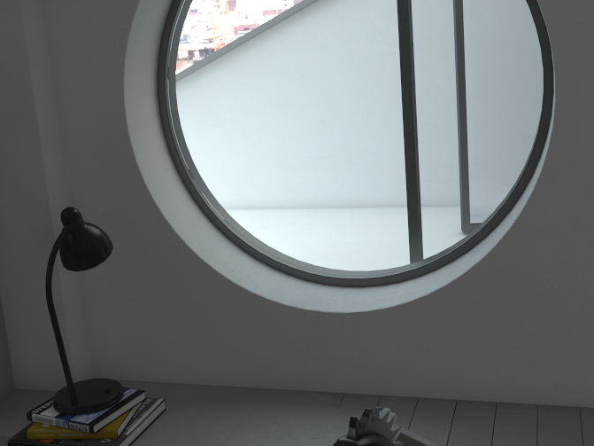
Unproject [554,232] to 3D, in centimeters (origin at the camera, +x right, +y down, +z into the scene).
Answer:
(81, 3, 247)

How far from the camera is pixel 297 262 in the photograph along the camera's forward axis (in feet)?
67.1

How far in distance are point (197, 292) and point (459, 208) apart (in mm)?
37231

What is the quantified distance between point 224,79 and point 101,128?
20.6m

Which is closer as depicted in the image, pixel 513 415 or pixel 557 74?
pixel 557 74

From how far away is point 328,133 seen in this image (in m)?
23.0

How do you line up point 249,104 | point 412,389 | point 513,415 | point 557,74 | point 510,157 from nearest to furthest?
1. point 557,74
2. point 513,415
3. point 412,389
4. point 249,104
5. point 510,157

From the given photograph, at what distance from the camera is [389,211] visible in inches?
897

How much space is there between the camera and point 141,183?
112 inches

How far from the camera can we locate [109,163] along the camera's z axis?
2.87 m

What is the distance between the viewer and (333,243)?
22.1 meters

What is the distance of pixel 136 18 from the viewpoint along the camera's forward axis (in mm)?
2736

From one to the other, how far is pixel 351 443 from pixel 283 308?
41.8 inches

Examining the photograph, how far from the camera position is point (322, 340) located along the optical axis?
2786 mm

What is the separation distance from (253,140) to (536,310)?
2095 centimetres

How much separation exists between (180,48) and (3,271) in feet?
104

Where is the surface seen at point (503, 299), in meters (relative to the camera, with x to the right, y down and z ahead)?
(0.67, 0.25, 2.56)

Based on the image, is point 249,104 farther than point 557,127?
Yes

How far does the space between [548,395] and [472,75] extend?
1859 inches

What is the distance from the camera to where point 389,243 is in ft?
71.9

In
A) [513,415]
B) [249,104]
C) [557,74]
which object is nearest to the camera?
[557,74]

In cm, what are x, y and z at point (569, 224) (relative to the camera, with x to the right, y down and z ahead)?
(85, 1, 245)

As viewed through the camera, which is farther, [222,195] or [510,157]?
[510,157]
